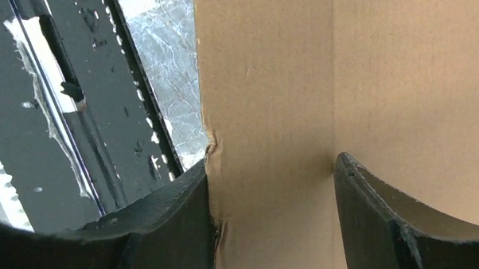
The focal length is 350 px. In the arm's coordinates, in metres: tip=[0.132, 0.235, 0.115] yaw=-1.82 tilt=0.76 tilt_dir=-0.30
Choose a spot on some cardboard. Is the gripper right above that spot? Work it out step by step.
Cardboard: at (399, 44)
Where the gripper would land: (277, 159)
Error right in the picture: about 0.056 m
Error up in the picture: about 0.050 m
Picture right, in the arm's axes = (cos(yaw), sin(yaw)) = (cos(-1.82), sin(-1.82)) = (-0.247, -0.969)
Picture up, in the arm's axes = (-sin(yaw), cos(yaw)) = (0.969, -0.247)
Move = error right * picture right + error up * picture up = 0.056 * (-0.247, -0.969) + 0.050 * (0.969, -0.247) = (0.035, -0.067) m
Goal = tip + move = (0.132, 0.235) + (0.035, -0.067) = (0.167, 0.168) m
Length of the move = sqrt(0.035^2 + (-0.067)^2) = 0.076 m
Lined up (within 0.02 m)? 0.076 >= 0.02, so no
